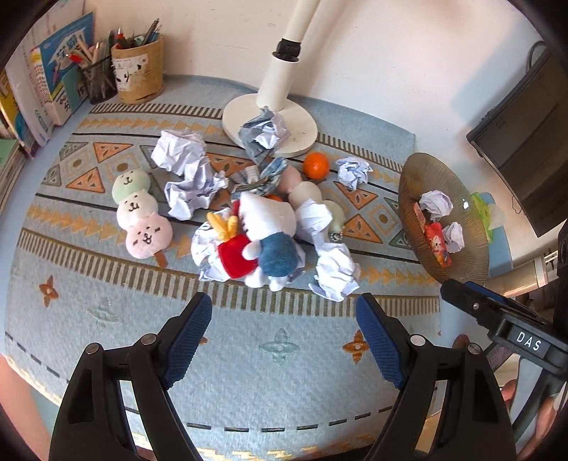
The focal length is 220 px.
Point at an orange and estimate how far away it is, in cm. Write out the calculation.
Pixel: (315, 165)
Endpoints: (303, 161), (328, 173)
Span in the image = sqrt((328 - 303)^2 + (173 - 161)^2) = 28 px
True span ≈ 3.9 cm
Distance = focal length * true span / span in the image = 220 * 3.9 / 28 = 30.6 cm
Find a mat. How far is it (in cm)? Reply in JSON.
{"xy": [248, 354], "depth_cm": 20.2}
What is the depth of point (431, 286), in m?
0.306
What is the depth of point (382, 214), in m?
0.328
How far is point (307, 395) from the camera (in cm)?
19.8
